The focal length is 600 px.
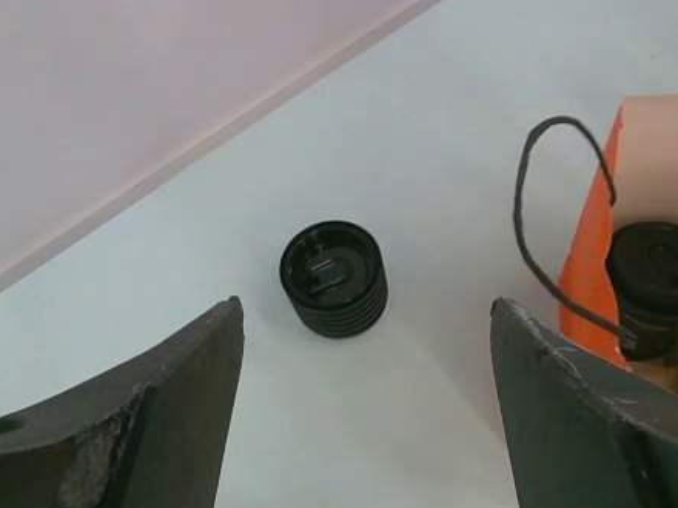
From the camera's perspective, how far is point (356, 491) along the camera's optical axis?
1.680ft

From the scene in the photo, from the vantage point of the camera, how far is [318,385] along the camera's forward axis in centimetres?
55.8

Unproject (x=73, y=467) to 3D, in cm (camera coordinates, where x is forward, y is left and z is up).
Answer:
(6.7, 2.9, -2.3)

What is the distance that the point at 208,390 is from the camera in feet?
0.388

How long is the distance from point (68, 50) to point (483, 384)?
477 mm

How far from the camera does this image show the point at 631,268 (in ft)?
1.411

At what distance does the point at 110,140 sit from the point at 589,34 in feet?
1.826

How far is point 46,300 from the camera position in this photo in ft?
2.131

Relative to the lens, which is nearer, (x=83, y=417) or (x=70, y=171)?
(x=83, y=417)

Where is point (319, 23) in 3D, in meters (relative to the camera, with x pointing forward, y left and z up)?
(0.697, 0.022, 0.269)

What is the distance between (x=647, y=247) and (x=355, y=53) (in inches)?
17.35

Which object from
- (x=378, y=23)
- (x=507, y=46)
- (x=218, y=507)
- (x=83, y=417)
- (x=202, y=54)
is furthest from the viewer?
(x=378, y=23)

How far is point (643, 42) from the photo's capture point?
0.669m

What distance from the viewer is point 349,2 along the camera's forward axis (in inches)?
27.62

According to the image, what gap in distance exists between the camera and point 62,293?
2.133ft

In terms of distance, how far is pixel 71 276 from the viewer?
65.7 cm

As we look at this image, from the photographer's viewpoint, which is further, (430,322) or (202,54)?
(202,54)

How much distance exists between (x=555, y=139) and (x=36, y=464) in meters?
0.644

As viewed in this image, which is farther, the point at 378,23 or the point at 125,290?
the point at 378,23

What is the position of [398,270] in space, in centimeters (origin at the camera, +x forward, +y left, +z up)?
(59.5, -5.9, -1.6)

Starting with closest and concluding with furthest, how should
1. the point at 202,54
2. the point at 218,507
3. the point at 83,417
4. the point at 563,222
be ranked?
1. the point at 83,417
2. the point at 218,507
3. the point at 563,222
4. the point at 202,54

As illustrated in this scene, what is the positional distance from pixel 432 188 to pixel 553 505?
54.7cm

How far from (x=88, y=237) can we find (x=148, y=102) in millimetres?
165
